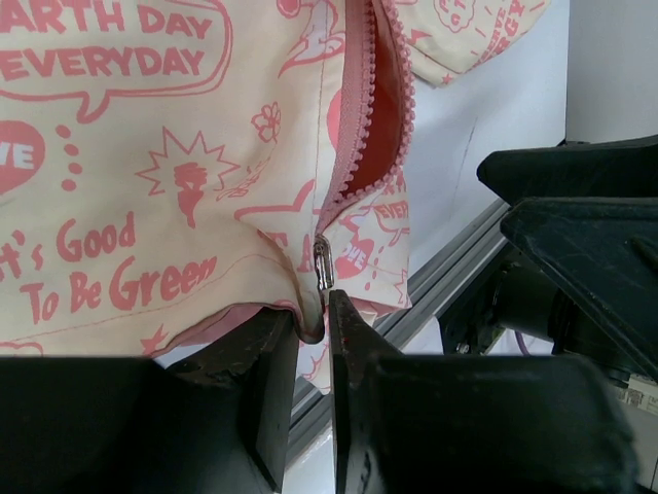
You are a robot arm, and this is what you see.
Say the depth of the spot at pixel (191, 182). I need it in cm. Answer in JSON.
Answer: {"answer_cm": 15.6}
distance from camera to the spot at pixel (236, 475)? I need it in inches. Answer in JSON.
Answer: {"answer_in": 2.8}
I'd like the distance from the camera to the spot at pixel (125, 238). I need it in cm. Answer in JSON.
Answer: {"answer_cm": 14.9}
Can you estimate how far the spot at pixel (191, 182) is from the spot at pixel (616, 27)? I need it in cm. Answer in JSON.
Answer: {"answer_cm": 56.3}
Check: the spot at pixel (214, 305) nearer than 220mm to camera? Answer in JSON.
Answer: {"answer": true}
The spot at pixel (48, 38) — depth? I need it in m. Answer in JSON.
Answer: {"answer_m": 0.120}
